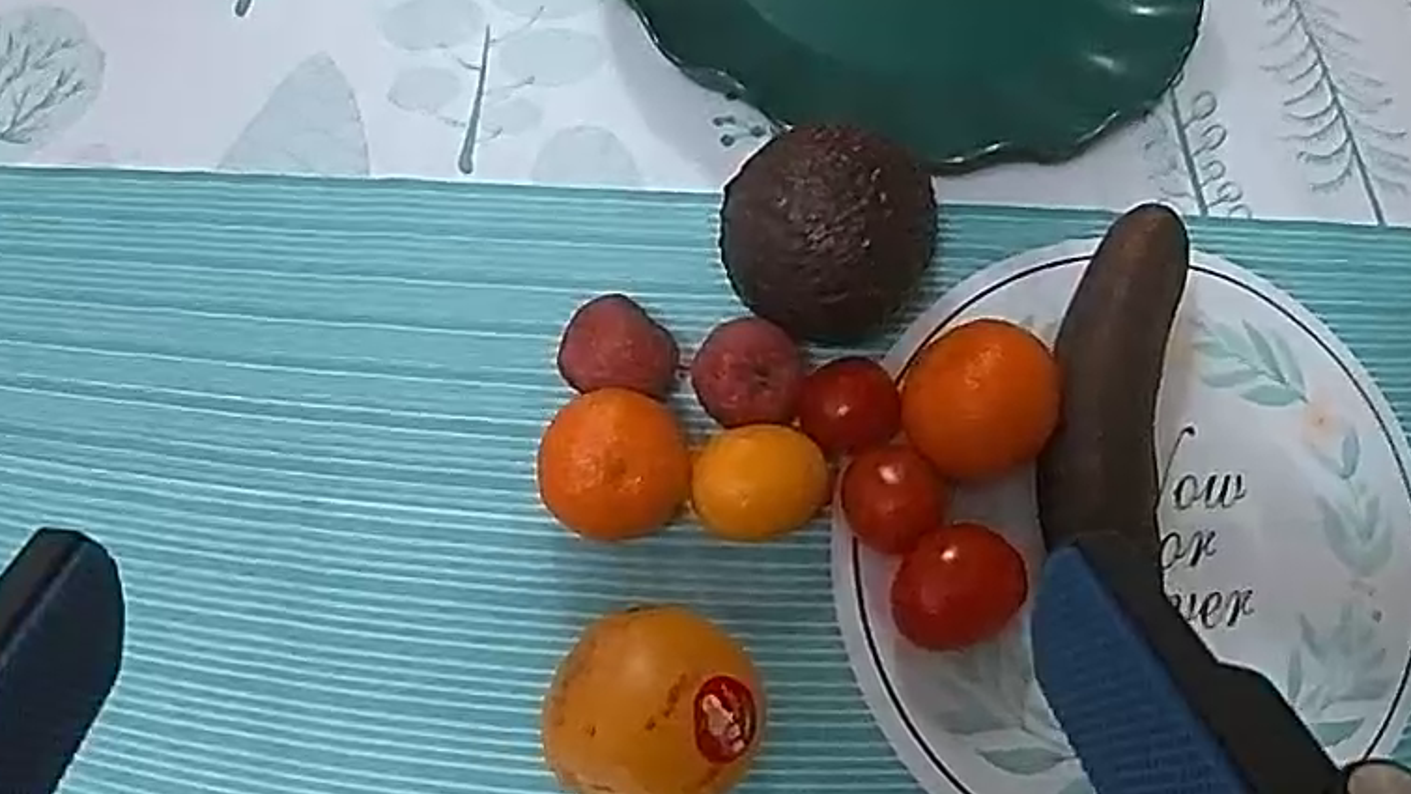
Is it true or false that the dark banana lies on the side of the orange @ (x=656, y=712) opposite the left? true
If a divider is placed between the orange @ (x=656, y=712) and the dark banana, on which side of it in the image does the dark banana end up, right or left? right
